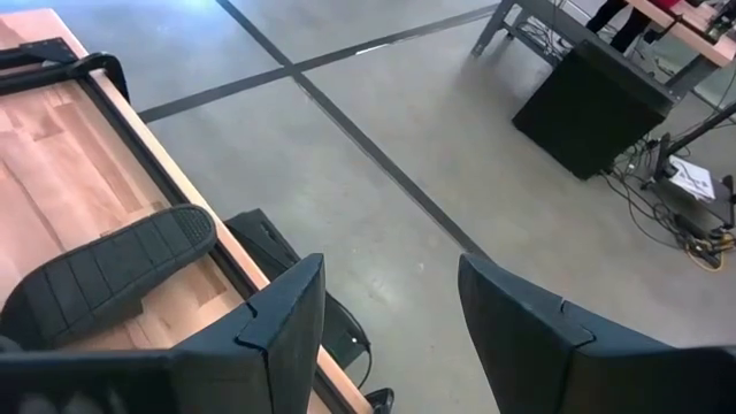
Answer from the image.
Compute the depth of point (392, 107) in camera coordinates. Measure in cm. Roughly is fine. Just the number.
218
Can you tell how far point (550, 56) is from the camera in cm? Roughly is fine. Just the number.
249
How far does point (308, 167) lie from the point of view of this shot in cm? Roughly is fine. Just the number.
175
Nearer to camera: point (429, 357), or point (426, 99)?
point (429, 357)
Estimate depth: point (277, 28). Measure in cm. Roughly is fine. Just the number.
226
Would point (239, 230) be more than 70 cm from the camera in this shot? Answer yes or no.
yes
